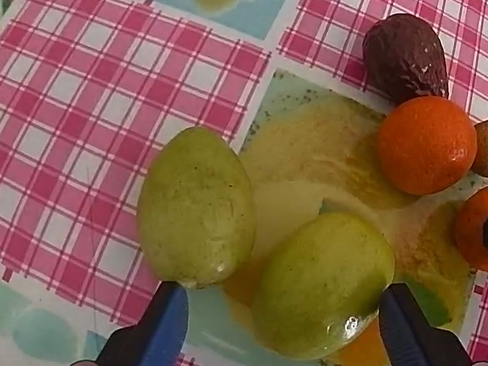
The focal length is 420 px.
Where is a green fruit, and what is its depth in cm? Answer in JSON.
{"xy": [194, 211], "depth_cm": 11.3}
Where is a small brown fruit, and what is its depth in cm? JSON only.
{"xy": [403, 50], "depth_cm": 15.2}
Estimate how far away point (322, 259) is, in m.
0.12
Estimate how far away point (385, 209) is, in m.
0.17
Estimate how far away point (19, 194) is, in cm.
14.1
